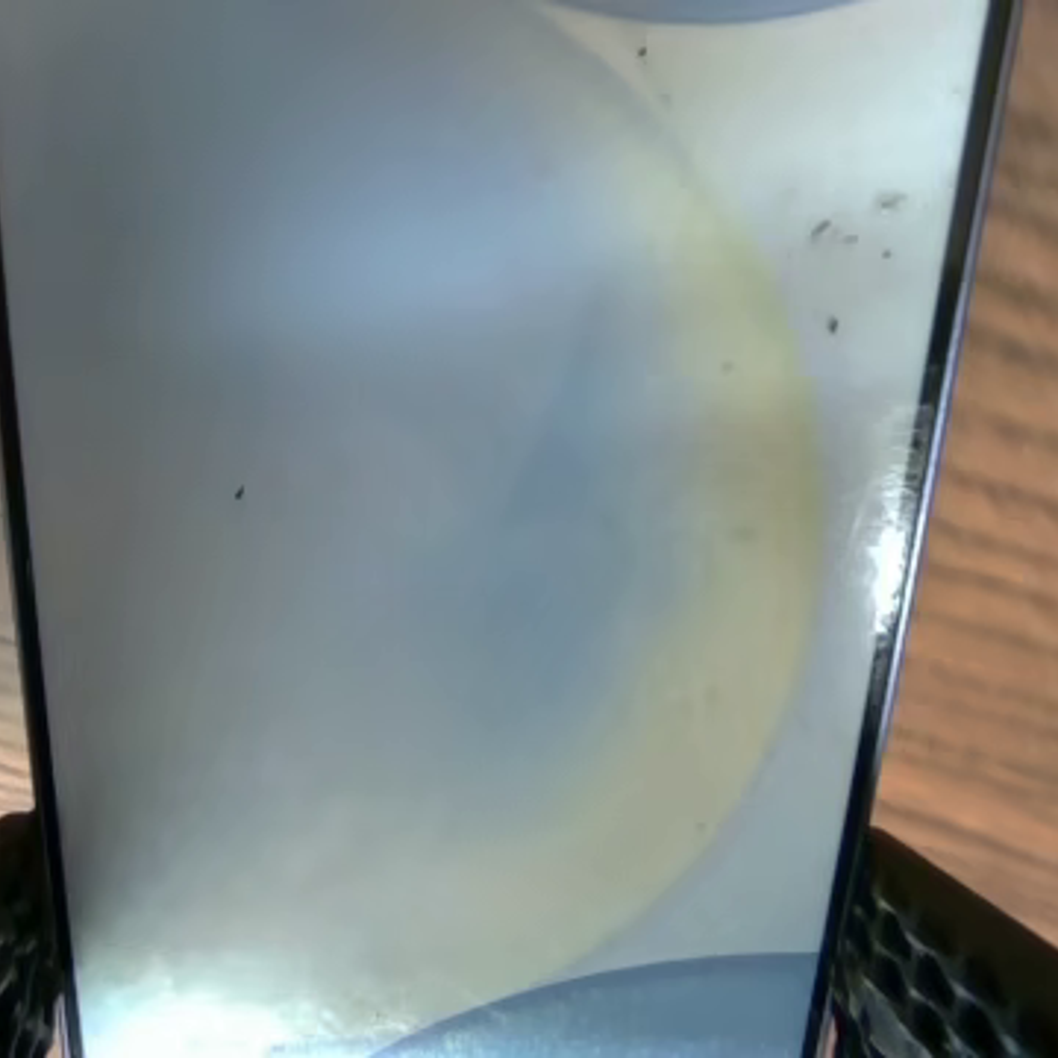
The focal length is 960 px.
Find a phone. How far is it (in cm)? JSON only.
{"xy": [474, 277], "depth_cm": 7.1}
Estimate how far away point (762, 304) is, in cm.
7.2
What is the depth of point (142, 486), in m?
0.076
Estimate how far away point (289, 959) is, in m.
0.092
